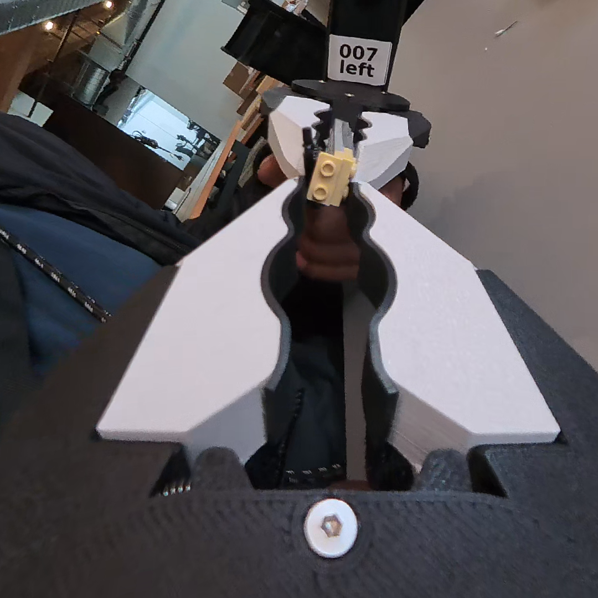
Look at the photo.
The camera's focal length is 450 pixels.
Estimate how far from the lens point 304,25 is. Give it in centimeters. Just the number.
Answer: 128.4
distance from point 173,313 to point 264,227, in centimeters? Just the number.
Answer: 3.1
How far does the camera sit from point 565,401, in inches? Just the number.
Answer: 2.8
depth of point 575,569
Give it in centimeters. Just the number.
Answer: 5.2
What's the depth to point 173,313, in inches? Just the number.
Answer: 3.4
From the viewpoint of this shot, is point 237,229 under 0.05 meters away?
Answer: nope
